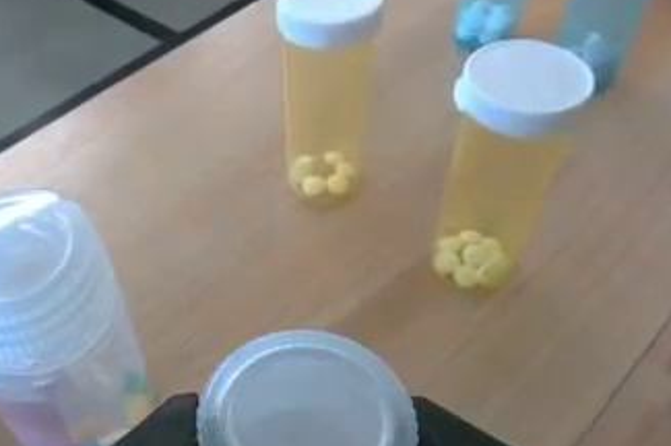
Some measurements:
**Splitting the photo into two halves along a vertical line through the gripper, is the white cap seen at (523, 89) found in the right or left part?**
right

**Suppose a hand presses on the camera-view right side of the white cap seen at (523, 89) and shoves it sideways; will the white cap seen at (523, 89) go toward the gripper or away from the gripper?**
toward the gripper

